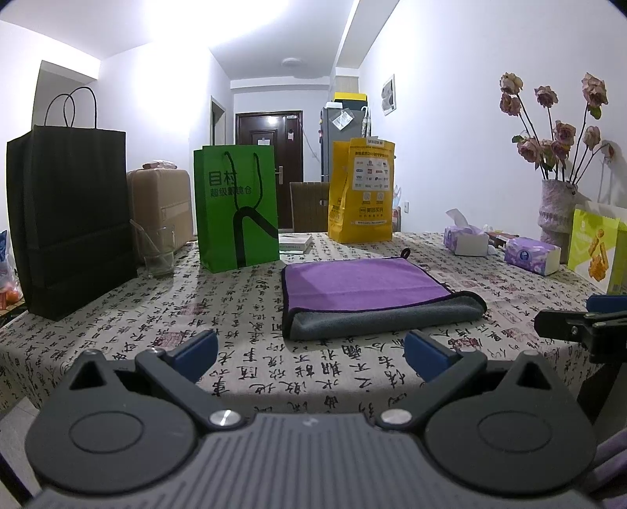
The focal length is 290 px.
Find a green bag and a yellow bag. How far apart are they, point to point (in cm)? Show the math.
Green bag: pixel (237, 204), depth: about 60.2 cm
Yellow bag: pixel (361, 192), depth: about 79.9 cm
Offset in the image plane: about 30.5 cm
Depth offset = 79.9 - 60.2 = 19.7 cm
Distance = sqrt(offset in the image plane^2 + depth offset^2) = sqrt(30.5^2 + 19.7^2) = 36.3 cm
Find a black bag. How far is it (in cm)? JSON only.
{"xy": [71, 219], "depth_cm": 37.2}
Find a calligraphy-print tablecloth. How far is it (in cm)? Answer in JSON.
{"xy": [235, 313], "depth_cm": 41.9}
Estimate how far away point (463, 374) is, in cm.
7.5
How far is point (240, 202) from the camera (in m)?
0.605
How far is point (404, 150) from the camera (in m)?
2.180
